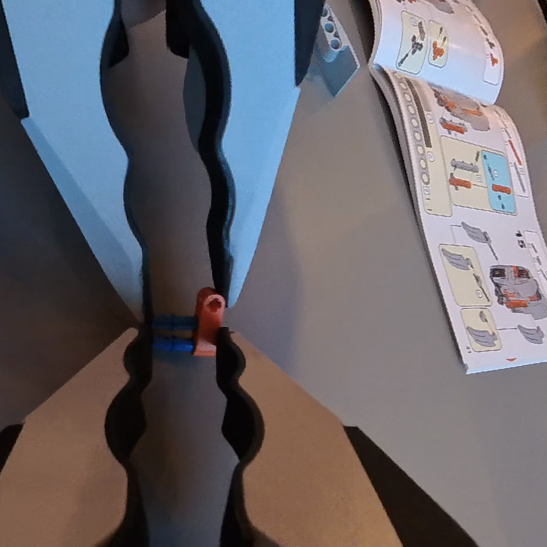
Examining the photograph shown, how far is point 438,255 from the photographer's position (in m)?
0.270

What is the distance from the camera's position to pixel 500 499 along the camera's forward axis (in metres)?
0.219

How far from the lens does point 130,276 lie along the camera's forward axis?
0.129 m

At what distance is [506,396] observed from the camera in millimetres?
257

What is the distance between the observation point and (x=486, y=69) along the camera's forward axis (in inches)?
14.60

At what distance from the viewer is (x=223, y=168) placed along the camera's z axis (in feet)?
0.430

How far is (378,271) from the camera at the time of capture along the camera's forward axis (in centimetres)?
23.9

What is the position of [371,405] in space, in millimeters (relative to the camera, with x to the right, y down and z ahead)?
(41, 59, 197)

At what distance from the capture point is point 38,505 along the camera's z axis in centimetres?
6.4

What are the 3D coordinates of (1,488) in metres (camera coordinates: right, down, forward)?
(-0.047, 0.037, 0.066)

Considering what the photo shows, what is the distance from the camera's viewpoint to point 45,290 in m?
0.136
